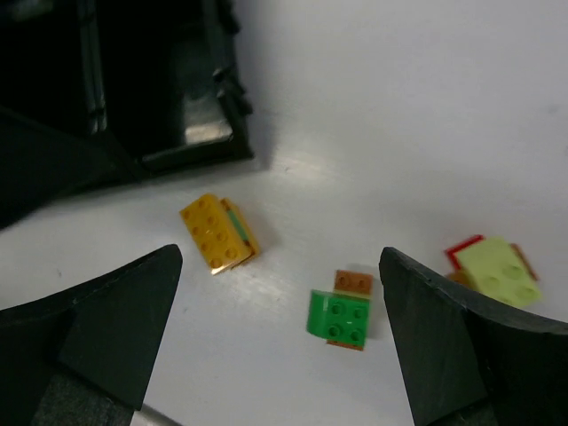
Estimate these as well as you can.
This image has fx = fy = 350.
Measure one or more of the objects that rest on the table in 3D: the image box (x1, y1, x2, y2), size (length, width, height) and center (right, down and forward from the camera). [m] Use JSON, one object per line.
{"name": "yellow toy brick", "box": [180, 193, 260, 274], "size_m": [0.064, 0.035, 0.060], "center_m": [-0.053, 0.019, 0.321]}

